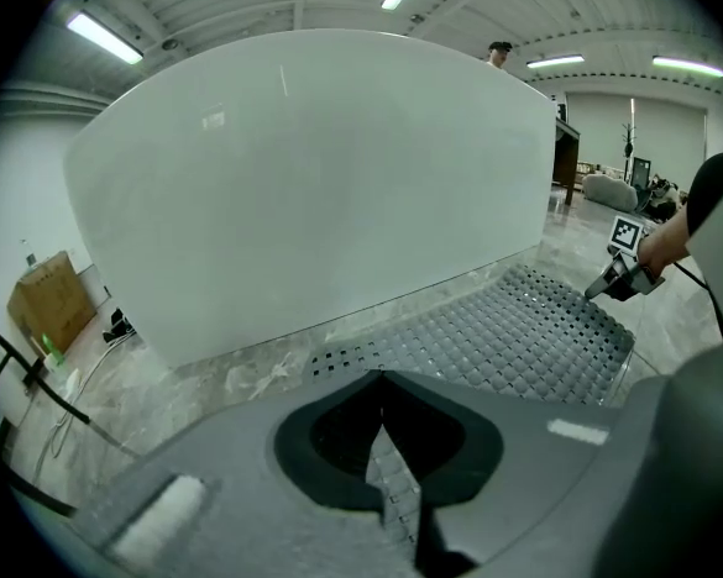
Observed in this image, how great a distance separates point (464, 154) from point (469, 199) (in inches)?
4.38

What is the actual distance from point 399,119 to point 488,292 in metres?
0.459

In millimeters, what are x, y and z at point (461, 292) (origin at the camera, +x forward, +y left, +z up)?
(461, -269, -10)

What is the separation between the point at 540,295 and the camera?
378 mm

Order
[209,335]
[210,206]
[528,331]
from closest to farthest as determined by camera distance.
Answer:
1. [210,206]
2. [528,331]
3. [209,335]

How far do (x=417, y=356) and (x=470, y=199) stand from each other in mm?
398

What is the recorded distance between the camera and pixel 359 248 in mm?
382

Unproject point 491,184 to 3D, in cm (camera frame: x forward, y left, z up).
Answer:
(38.6, -34.2, 27.8)

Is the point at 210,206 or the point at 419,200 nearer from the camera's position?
the point at 210,206

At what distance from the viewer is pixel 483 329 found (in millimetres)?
354

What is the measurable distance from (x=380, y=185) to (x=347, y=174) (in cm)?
6.5

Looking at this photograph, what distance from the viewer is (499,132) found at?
12.06 inches

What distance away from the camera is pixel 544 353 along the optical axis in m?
0.265

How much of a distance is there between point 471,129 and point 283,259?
0.496 metres

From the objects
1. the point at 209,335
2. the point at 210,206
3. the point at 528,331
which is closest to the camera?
the point at 210,206

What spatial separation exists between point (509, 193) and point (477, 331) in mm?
428

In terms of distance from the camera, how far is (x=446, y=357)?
325mm

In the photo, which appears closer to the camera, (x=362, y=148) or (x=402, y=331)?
(x=362, y=148)

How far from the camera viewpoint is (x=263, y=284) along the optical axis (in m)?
0.356

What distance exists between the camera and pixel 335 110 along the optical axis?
229mm

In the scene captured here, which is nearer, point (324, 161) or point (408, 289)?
point (324, 161)

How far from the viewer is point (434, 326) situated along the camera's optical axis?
1.272 ft

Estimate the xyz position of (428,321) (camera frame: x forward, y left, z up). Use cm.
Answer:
(40.2, -15.0, -7.5)
